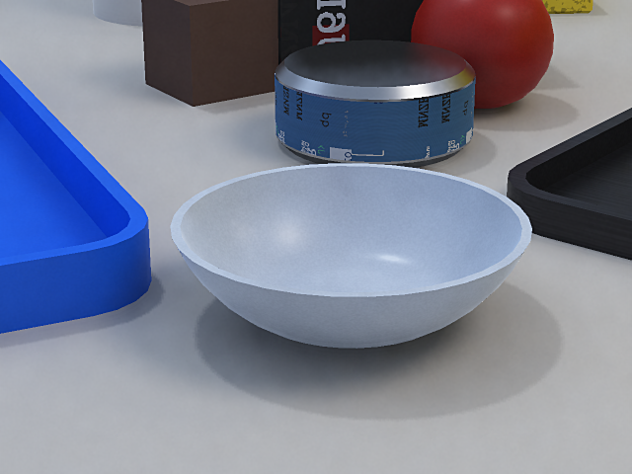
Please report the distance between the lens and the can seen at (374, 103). 54 centimetres.
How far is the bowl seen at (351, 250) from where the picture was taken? 46 centimetres.
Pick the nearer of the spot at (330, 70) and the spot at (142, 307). The spot at (142, 307).
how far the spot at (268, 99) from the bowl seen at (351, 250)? 21 centimetres.
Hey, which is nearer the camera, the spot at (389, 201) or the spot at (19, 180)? The spot at (389, 201).
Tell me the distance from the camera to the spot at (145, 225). 44 centimetres.
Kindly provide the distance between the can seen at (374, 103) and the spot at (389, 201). 9 centimetres.
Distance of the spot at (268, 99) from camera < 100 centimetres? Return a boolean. True
